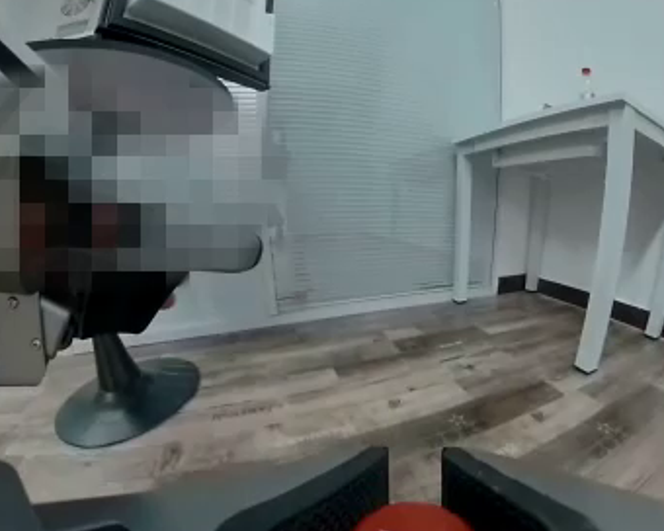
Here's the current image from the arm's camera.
what depth is the white table at column 579, row 137 at
Spell it out. Answer: sixty-one centimetres
Identify the one closer to the camera: the surface at column 475, row 399 or the surface at column 397, row 155. Answer: the surface at column 475, row 399
i need the depth for the surface at column 413, row 120
Spell it out. Answer: one hundred fifteen centimetres
How far apart, point to point, are the white table at column 579, row 137 and the surface at column 413, row 120? Spell it out. Answer: sixty-eight centimetres
How far off is the surface at column 561, row 51 from the surface at column 498, row 246? Spell it out. Answer: one hundred centimetres
Compute the depth of the surface at column 498, row 246 in camera coordinates. Spell it out. Answer: one hundred thirty-one centimetres
